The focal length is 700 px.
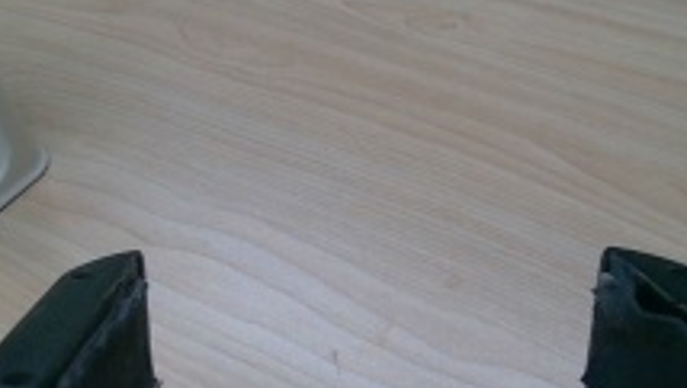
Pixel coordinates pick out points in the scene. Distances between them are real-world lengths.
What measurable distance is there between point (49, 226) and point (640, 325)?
0.867 feet

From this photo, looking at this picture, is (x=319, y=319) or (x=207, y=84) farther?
(x=207, y=84)

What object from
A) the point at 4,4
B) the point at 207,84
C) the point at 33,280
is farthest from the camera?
the point at 4,4

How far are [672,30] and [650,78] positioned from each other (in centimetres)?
4.2

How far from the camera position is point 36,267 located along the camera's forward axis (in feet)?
0.918

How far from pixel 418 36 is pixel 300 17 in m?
0.069

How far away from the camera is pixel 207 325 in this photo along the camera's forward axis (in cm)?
25.5

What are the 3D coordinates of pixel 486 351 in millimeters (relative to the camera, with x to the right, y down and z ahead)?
(49, 54, 239)

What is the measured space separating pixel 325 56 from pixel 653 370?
0.298m

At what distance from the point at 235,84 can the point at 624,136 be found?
18.4 centimetres

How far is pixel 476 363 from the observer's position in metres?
0.236

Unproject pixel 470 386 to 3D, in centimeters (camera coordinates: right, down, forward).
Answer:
(4.2, 6.4, 23.1)

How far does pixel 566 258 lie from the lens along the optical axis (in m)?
0.265

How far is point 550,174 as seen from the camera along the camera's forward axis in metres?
0.296

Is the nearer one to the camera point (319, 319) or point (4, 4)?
point (319, 319)

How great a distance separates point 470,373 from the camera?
234mm

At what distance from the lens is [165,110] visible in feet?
1.133

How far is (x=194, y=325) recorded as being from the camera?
25.5cm

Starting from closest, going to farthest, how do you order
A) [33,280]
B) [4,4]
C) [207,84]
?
1. [33,280]
2. [207,84]
3. [4,4]

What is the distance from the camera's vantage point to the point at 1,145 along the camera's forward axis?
11.86 inches

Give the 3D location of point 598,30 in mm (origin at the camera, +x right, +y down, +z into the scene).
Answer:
(128, -82, 363)

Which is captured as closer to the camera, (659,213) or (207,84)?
(659,213)

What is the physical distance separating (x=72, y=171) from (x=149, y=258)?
0.236ft
